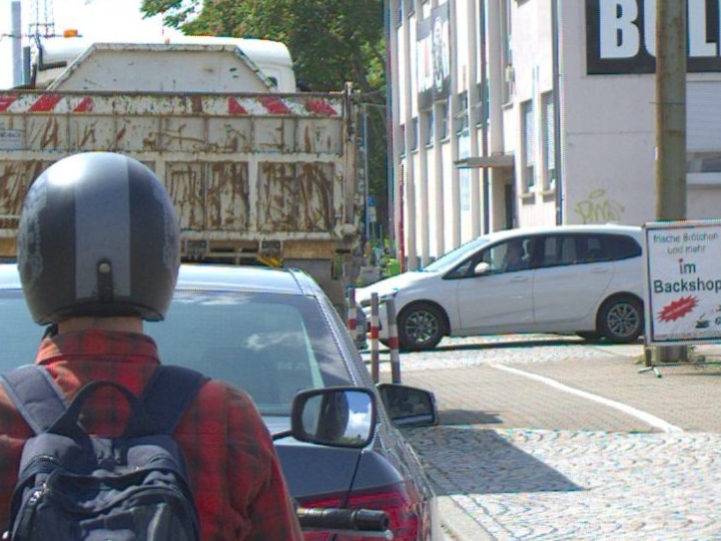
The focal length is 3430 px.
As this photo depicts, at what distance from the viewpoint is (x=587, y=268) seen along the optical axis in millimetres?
46595

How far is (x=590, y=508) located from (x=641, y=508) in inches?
12.0

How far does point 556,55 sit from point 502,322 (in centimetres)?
992

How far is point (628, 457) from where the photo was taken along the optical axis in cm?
2294

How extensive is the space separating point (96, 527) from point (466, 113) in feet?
223

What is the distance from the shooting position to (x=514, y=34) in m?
63.3

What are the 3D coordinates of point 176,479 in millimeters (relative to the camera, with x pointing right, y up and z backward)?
(-253, -285, -4722)

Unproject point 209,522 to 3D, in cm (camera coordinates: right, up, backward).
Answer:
(-21, -35, -484)

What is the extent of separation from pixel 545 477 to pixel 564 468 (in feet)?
2.49

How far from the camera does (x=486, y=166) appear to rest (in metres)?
68.2

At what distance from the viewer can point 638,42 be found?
49.8 m

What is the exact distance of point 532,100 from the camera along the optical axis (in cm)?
5961

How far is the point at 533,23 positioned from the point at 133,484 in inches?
2166

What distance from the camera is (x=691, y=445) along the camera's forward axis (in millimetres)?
23616

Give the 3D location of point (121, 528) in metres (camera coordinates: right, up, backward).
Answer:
(-0.33, -0.35, -4.68)

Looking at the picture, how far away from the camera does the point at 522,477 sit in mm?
21580

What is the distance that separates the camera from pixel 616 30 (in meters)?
49.8
